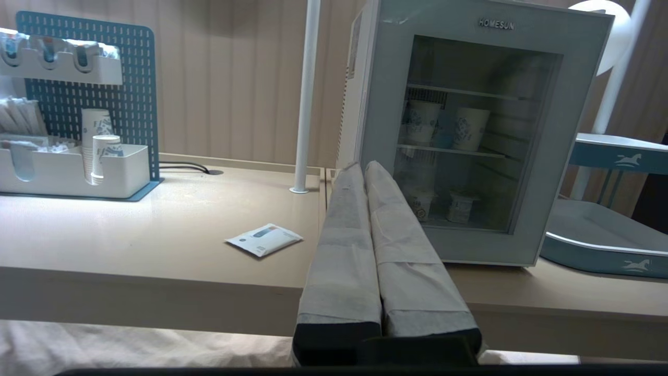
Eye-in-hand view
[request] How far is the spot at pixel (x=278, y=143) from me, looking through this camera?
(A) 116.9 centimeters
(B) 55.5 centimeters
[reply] (A)
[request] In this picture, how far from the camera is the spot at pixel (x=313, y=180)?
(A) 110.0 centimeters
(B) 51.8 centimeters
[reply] (A)
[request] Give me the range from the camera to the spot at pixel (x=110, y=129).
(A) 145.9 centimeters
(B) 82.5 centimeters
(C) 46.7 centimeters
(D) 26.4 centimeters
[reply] (B)
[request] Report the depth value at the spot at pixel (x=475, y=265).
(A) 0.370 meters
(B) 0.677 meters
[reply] (B)
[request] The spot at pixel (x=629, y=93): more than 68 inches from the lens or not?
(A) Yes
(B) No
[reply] (B)
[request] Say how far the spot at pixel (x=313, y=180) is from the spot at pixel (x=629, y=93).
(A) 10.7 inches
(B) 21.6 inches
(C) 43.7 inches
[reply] (C)
